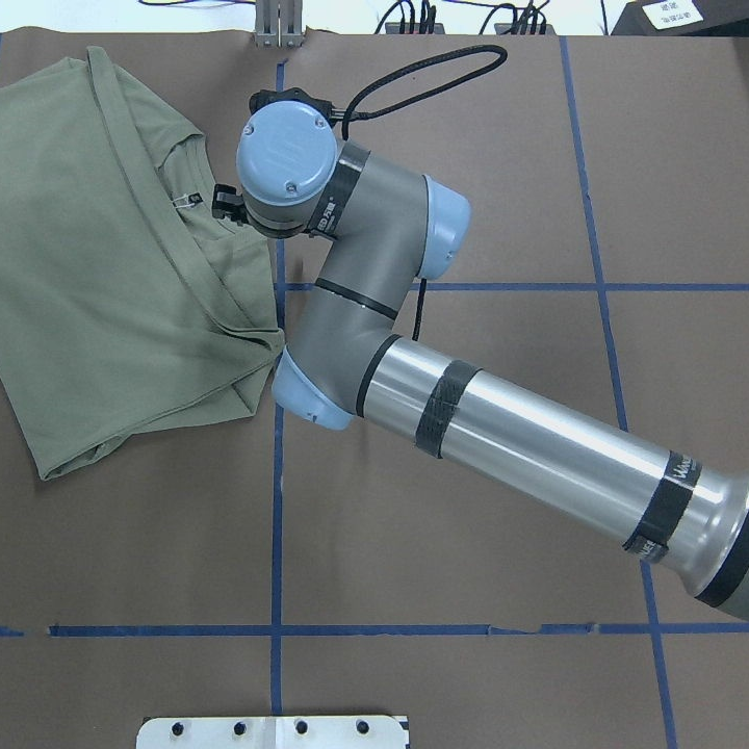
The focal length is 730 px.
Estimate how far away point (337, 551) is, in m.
0.787
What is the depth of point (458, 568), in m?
0.787
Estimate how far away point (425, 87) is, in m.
1.025
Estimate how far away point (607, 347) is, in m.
0.871
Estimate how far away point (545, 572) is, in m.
0.785
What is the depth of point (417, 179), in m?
0.583
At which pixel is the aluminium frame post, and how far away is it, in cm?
(278, 23), 99.1 cm
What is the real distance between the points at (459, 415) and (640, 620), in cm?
39.7
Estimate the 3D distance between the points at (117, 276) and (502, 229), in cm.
49.1
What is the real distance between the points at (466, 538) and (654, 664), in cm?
22.4
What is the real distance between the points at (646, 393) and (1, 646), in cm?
76.6
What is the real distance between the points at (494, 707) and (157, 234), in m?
0.659
